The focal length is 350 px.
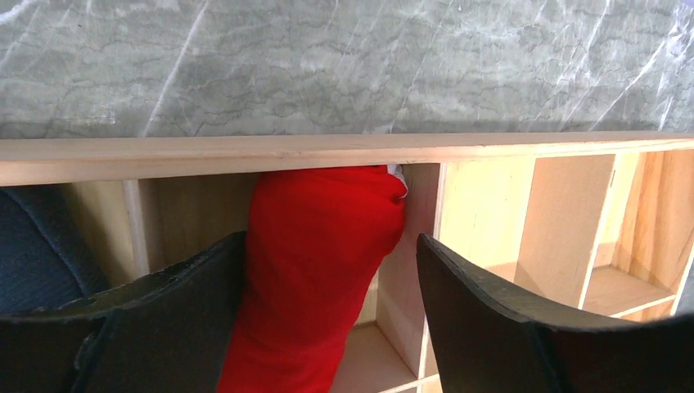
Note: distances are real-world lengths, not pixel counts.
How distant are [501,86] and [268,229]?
161mm

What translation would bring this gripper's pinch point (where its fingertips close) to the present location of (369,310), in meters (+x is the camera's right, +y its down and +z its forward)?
(0.020, 0.047, 0.053)

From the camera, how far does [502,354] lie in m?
0.068

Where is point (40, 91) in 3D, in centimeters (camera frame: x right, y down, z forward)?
(-10.9, -3.8, 12.4)

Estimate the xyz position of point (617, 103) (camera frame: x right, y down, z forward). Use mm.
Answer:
(190, -67, 245)

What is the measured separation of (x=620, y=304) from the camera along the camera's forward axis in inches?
9.42

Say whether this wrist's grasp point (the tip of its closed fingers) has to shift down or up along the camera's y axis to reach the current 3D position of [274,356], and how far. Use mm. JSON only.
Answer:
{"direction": "down", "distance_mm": 41}

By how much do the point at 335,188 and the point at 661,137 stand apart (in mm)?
214

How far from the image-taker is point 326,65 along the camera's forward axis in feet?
0.528

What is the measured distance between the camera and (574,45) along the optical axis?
215mm

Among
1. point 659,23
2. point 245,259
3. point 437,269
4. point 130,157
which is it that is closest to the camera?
point 130,157

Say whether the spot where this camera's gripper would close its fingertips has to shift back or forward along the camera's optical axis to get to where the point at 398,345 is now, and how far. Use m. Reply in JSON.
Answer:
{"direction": "forward", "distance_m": 0.034}

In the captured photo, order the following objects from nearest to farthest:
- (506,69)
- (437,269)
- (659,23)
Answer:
(437,269), (506,69), (659,23)

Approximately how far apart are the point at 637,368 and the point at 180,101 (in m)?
0.155

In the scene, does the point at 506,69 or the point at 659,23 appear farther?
the point at 659,23

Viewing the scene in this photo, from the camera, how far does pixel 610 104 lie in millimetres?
242

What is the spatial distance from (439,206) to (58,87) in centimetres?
14.9

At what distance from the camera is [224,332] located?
0.120 meters

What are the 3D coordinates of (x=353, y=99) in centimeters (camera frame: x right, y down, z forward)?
(0.4, -4.8, 17.1)

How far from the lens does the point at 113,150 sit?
10.3 cm

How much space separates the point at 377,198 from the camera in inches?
5.19

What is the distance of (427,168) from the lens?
0.145 m

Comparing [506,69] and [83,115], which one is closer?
[83,115]

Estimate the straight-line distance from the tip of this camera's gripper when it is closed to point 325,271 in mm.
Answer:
25

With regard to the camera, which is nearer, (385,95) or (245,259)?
(245,259)

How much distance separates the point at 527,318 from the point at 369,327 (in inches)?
5.95

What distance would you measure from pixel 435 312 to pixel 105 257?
0.424ft
